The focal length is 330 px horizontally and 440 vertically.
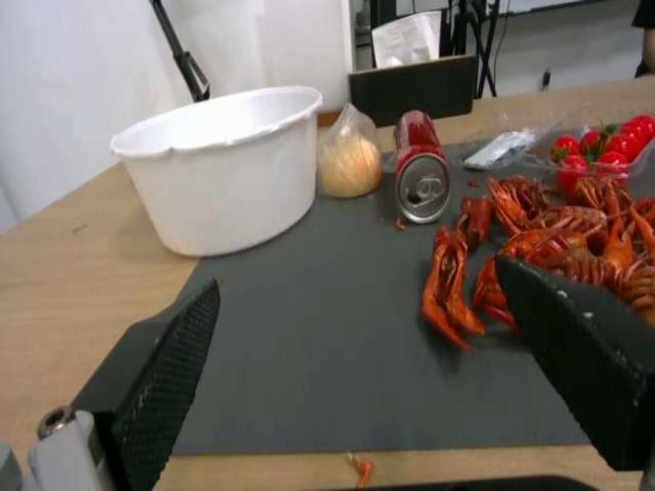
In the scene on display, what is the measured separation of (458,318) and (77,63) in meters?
0.885

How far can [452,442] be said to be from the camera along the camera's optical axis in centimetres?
16.4

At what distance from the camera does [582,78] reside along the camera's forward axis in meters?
2.325

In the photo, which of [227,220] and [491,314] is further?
[227,220]

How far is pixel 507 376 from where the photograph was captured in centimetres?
18.4

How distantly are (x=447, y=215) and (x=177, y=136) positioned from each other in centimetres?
34.4

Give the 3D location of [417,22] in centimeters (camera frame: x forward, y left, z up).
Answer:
(59.5, -16.8, 31.3)

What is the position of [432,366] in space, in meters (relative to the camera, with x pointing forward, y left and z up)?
(0.200, -0.065, -0.052)

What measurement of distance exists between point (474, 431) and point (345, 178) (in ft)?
0.855

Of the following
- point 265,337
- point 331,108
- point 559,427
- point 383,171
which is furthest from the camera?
point 331,108

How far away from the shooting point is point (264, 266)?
1.036 feet

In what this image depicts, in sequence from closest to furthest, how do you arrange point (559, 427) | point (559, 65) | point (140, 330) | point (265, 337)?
point (140, 330) < point (559, 427) < point (265, 337) < point (559, 65)

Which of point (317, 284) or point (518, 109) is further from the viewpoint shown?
point (518, 109)

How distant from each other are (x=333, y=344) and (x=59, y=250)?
390 millimetres

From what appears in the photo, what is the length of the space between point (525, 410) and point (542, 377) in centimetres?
2.1

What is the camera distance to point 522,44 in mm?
2284

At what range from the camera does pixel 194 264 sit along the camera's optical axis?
0.338 metres

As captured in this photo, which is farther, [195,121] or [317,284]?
[195,121]

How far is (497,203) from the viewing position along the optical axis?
0.889ft

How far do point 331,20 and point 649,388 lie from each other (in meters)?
0.665

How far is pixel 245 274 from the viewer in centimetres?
31.1

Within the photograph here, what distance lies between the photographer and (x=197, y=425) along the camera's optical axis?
0.195 m

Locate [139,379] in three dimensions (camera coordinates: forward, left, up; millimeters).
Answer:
(75, 42, -22)
